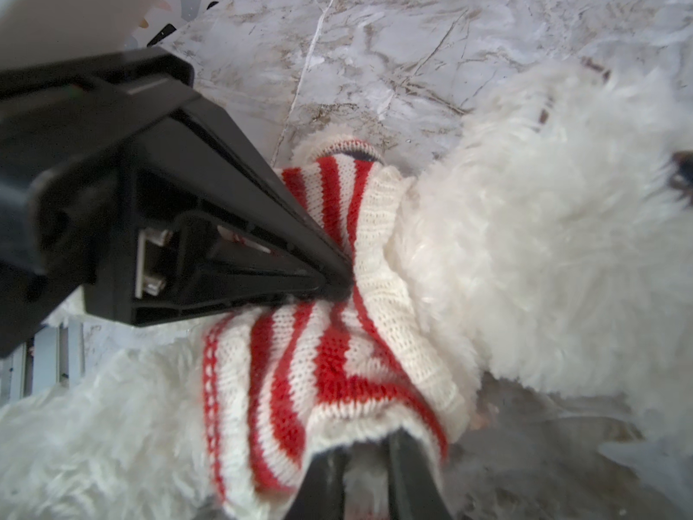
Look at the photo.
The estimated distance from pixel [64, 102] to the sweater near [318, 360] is 85 millimetres.
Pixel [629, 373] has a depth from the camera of 76 millimetres.
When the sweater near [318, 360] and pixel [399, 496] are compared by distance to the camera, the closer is pixel [399, 496].
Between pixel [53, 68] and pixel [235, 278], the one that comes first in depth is pixel [53, 68].
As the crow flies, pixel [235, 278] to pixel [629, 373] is 131 millimetres.
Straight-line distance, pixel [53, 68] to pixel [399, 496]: 126 millimetres.
